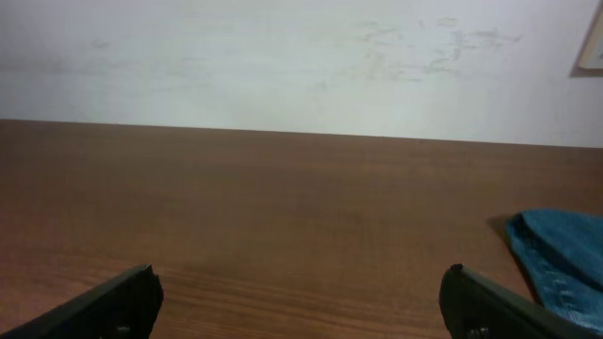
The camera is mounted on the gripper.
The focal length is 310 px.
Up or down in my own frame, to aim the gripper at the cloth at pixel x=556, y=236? It's down.
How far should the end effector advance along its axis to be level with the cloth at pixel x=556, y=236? That'd be 18.5 centimeters.
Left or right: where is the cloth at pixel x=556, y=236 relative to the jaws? For the cloth at pixel x=556, y=236, it's right.
